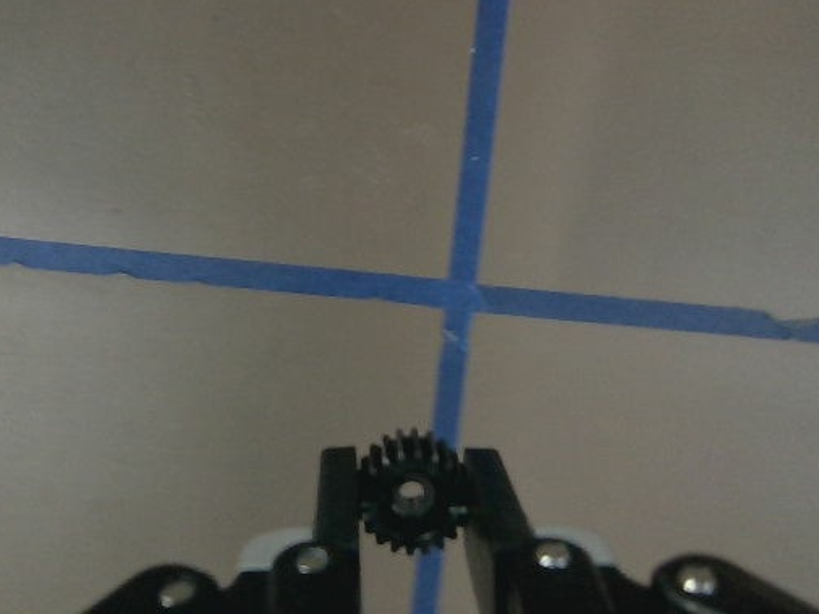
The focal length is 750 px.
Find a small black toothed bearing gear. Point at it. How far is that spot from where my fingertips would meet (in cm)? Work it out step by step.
Where the fingertips would meet: at (409, 496), depth: about 16.0 cm
Small black toothed bearing gear: at (410, 475), depth: about 14.2 cm
Ahead = object depth - fingertip depth = 14.2 - 16.0 = -1.8 cm
Right of the fingertips: about -0.1 cm
Down from the fingertips: about -1.1 cm
Distance = sqrt(ahead^2 + right^2 + down^2) = sqrt((-1.8)^2 + (-0.1)^2 + (-1.1)^2) = 2.1 cm
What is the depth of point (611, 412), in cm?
26.7
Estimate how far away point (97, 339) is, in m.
0.262
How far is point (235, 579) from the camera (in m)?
0.105
